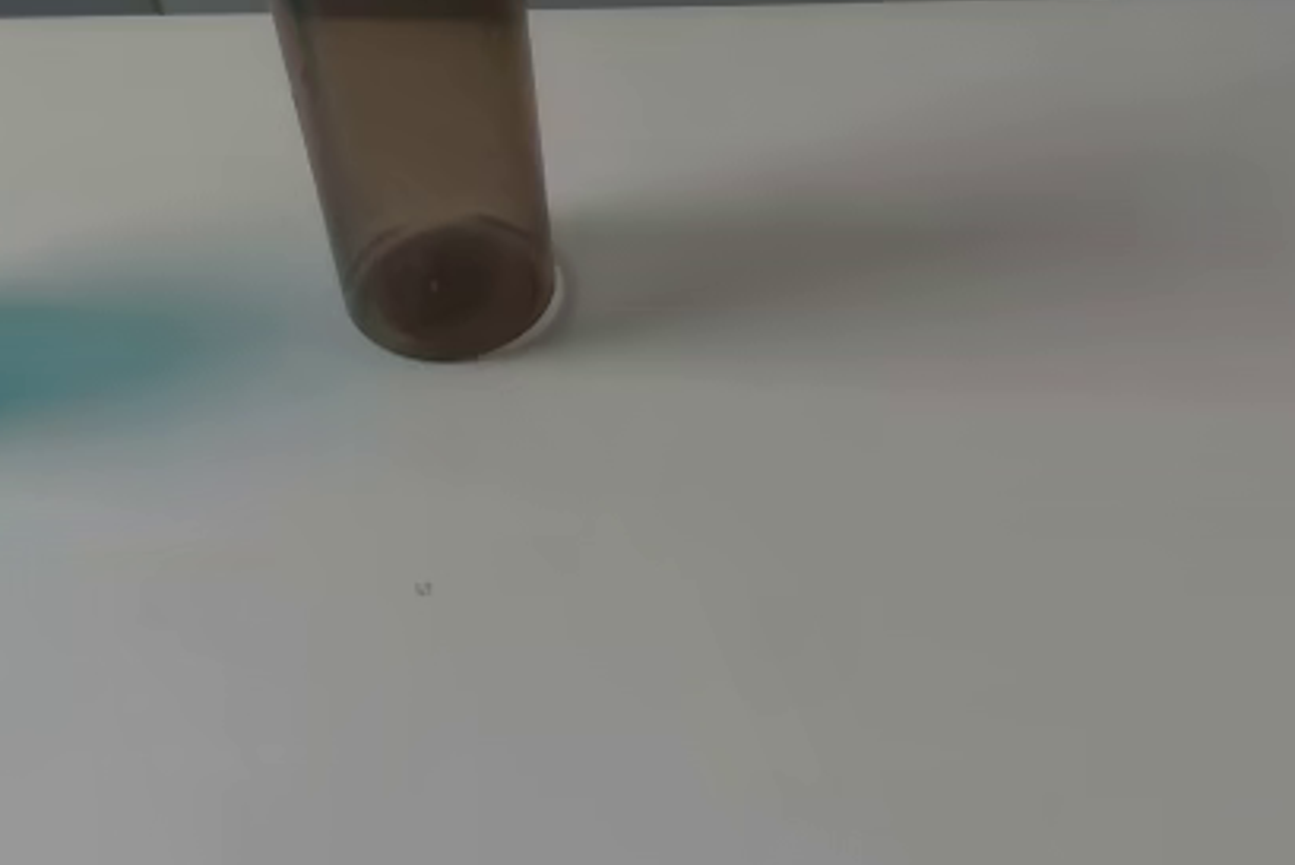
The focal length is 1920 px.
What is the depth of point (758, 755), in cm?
37.2
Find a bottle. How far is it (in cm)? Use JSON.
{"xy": [403, 71], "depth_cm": 38.9}
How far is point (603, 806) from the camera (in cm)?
36.4
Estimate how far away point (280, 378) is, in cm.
45.2
